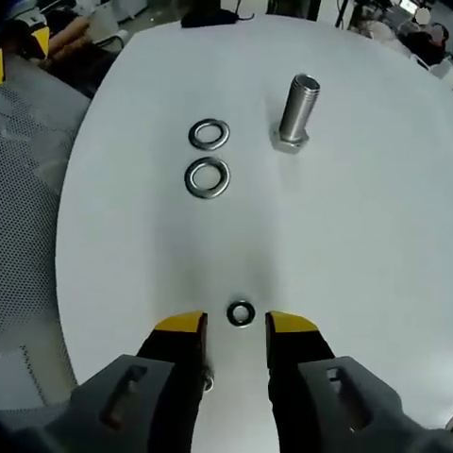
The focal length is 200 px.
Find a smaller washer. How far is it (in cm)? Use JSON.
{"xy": [241, 312], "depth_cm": 13.2}
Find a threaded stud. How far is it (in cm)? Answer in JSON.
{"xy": [297, 110], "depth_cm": 11.8}
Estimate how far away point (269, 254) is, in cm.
14.1
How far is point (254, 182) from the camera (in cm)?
15.4
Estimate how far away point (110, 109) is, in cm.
18.6
